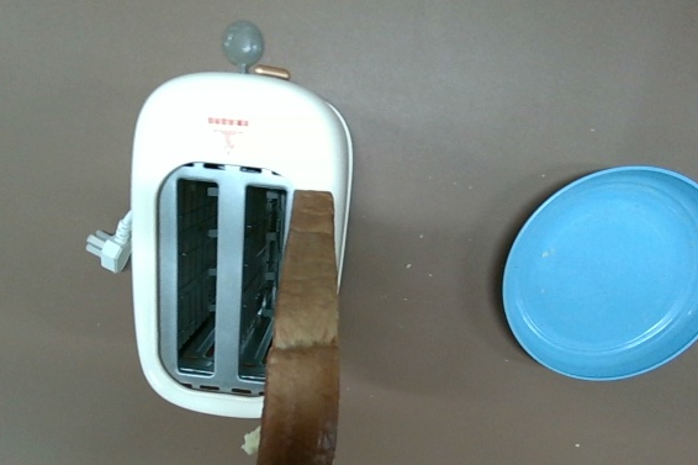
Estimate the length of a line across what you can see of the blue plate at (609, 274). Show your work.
Real size ≈ 19.7 cm
Edges: (609, 169), (609, 379)
Apparent size = 379 − 169 = 210 px
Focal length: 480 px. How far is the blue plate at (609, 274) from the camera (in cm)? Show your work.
Distance from the camera = focal length × real size ÷ apparent size = 480 × 19.7 ÷ 210 = 45.0 cm
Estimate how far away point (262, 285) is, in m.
0.32
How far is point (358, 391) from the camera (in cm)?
49.6
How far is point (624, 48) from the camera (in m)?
0.39
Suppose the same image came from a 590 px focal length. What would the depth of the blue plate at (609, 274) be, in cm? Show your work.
Distance from the camera = focal length × real size ÷ apparent size = 590 × 19.7 ÷ 210 = 55.3 cm
